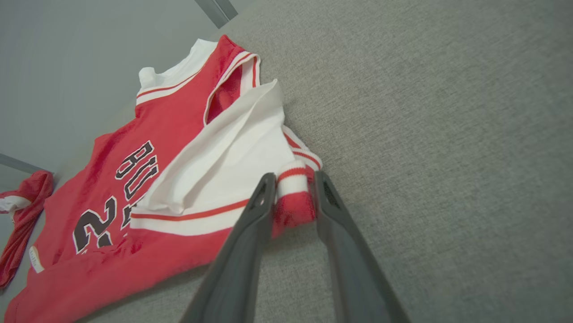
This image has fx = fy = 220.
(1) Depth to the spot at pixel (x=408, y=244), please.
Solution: 11 cm.
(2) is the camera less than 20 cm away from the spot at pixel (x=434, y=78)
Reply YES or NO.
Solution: YES.
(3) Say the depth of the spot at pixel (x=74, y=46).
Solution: 59 cm.
